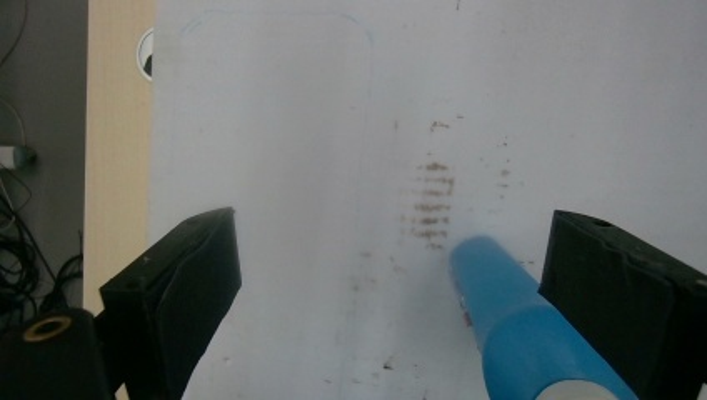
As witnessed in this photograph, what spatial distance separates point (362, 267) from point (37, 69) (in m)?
1.348

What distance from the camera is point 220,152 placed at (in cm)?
32.8

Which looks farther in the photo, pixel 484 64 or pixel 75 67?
pixel 75 67

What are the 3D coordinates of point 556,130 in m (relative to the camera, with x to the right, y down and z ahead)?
(0.157, -0.054, 0.280)

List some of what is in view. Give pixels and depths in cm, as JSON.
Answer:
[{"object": "bottle", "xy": [521, 327], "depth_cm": 14.8}]

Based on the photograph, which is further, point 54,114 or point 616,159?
point 54,114

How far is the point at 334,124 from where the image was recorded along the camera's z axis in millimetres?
308

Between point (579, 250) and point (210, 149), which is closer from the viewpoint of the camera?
point (579, 250)

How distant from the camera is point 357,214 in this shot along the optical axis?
31.2 centimetres

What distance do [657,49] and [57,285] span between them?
1.542m

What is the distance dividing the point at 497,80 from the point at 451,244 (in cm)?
13.6

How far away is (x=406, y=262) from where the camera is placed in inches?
12.16

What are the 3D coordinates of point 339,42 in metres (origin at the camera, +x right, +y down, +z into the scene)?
(-0.012, -0.132, 0.301)

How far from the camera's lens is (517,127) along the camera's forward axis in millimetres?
284

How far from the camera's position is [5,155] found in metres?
1.084

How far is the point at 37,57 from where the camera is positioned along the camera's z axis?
3.633 ft

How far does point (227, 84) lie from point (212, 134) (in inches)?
1.83

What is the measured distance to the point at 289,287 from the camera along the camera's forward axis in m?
0.329
